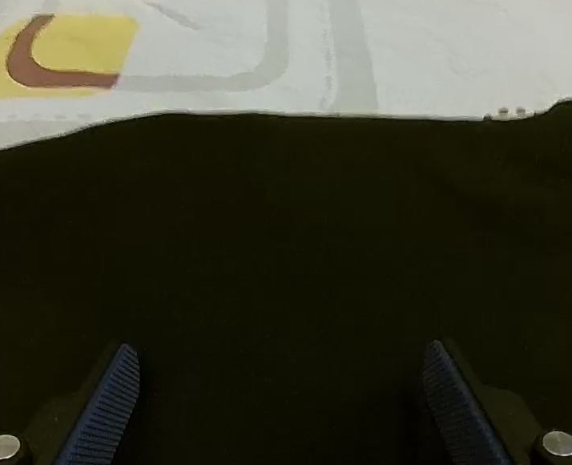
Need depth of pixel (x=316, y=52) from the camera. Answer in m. ~0.242 m.
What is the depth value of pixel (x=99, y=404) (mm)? ~96 mm.
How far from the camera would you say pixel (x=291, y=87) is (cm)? ~22.3 cm.
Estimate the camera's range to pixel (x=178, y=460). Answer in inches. ~4.6 in.
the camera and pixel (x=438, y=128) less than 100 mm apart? Nope.
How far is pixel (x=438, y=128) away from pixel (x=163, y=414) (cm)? ~15.4 cm.
